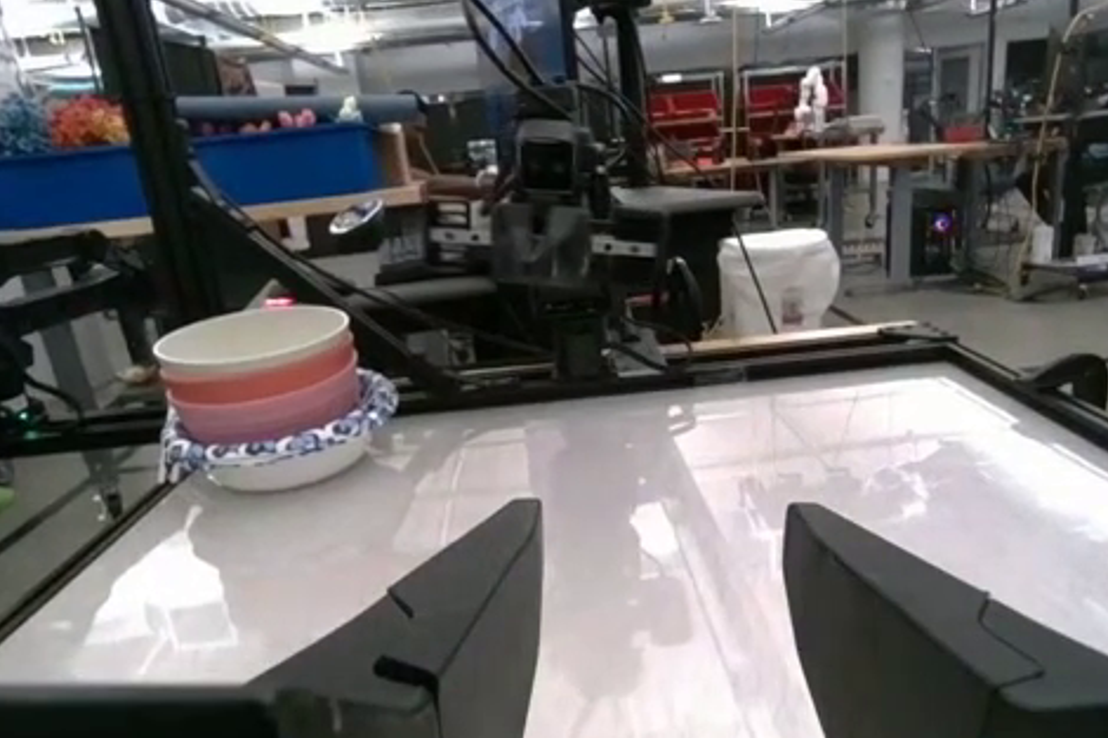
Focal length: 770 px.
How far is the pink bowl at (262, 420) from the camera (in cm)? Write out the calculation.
True size ≈ 13.8 cm
Edges: (185, 425), (356, 392)
Apparent size = √((356 − 185)² + (425 − 392)²) = 174 px
Distance = focal length × true size ÷ apparent size = 770 × 13.8 ÷ 174 = 61.1 cm
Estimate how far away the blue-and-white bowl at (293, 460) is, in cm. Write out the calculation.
True size ≈ 19.5 cm
Edges: (161, 465), (391, 413)
Apparent size = √((391 − 161)² + (465 − 413)²) = 236 px
Distance = focal length × true size ÷ apparent size = 770 × 19.5 ÷ 236 = 63.6 cm
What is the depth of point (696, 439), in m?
0.70
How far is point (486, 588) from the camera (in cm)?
7.7
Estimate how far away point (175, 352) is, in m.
0.65
